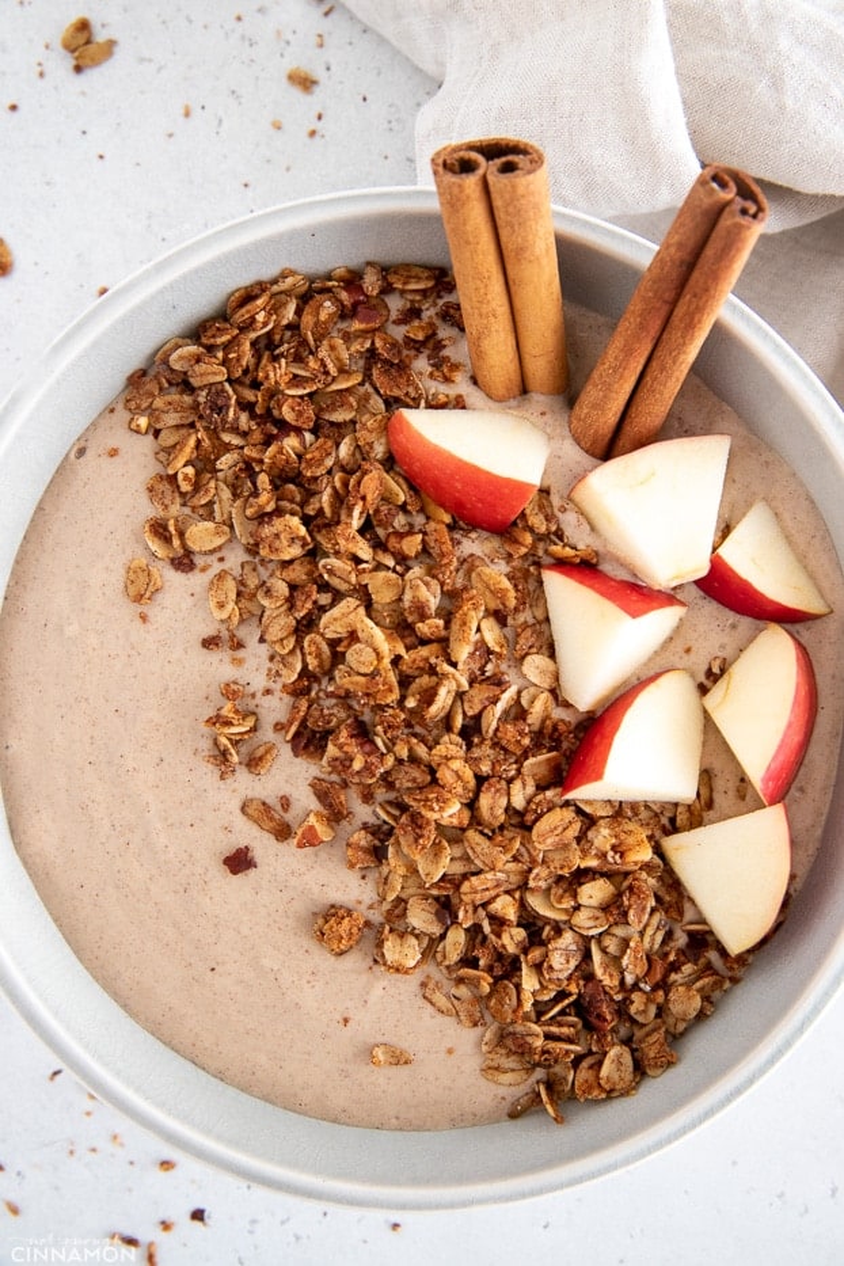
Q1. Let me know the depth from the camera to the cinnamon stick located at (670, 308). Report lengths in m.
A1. Around 0.294 metres.

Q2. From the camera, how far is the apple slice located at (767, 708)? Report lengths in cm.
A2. It's roughly 31.0 centimetres from the lens.

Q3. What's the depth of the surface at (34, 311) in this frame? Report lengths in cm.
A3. Close to 36.6 centimetres.

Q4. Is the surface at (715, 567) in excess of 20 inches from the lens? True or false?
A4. false

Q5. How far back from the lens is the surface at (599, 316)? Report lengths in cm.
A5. The surface at (599, 316) sits about 33.0 centimetres away.

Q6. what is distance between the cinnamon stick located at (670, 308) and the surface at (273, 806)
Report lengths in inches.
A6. It comes to 4.8 inches.

